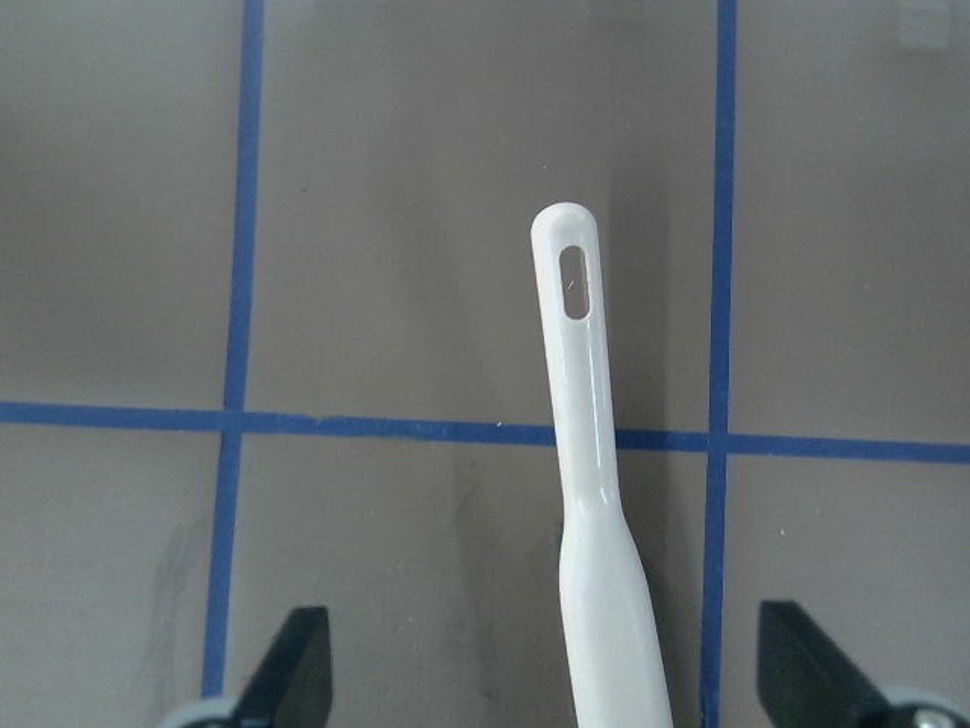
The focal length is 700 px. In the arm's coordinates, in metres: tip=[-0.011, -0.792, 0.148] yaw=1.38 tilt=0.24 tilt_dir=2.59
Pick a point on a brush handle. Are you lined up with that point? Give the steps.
Brush handle: pixel (603, 595)
Going straight down, the gripper lands at: (491, 540)
Offset right in the picture ≈ 0.041 m
Offset up in the picture ≈ -0.019 m
Picture right, in the arm's axes = (cos(yaw), sin(yaw)) = (cos(1.38), sin(1.38)) = (0.190, 0.982)
Picture up, in the arm's axes = (-sin(yaw), cos(yaw)) = (-0.982, 0.190)
Move = offset right * picture right + offset up * picture up = 0.041 * (0.190, 0.982) + (-0.019) * (-0.982, 0.190) = (0.026, 0.037) m
Goal = tip + move = (-0.011, -0.792) + (0.026, 0.037) = (0.015, -0.755) m
Length of the move = sqrt(0.026^2 + 0.037^2) = 0.045 m
Lined up (within 0.02 m)? 0.045 >= 0.02, so no
